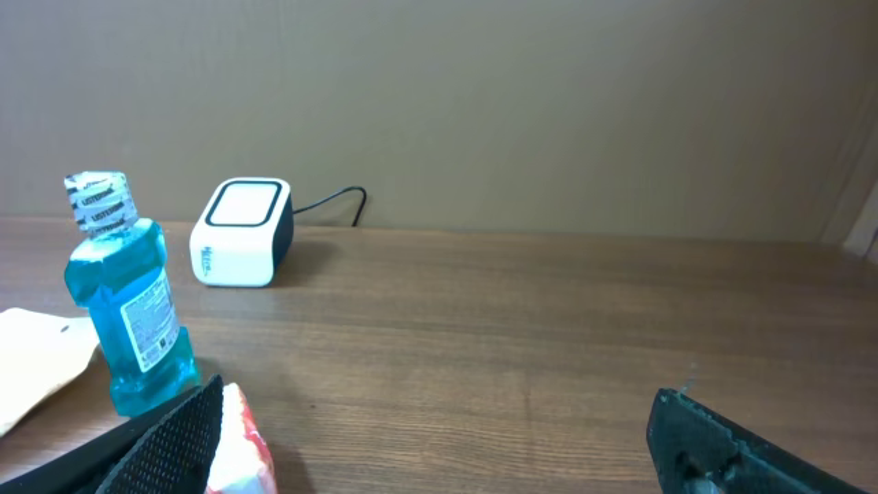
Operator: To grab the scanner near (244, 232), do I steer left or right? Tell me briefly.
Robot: Measured against the claw, the scanner near (244, 232) lies left.
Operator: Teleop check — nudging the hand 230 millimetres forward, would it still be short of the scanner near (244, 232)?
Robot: Yes.
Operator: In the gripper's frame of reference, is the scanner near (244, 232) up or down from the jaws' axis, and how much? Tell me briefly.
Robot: It's 112 millimetres down.
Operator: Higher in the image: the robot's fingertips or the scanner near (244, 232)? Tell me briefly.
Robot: The scanner near (244, 232) is higher in the image.
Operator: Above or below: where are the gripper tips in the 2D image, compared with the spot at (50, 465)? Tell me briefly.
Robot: In the 2D image, the gripper tips are above the spot at (50, 465).
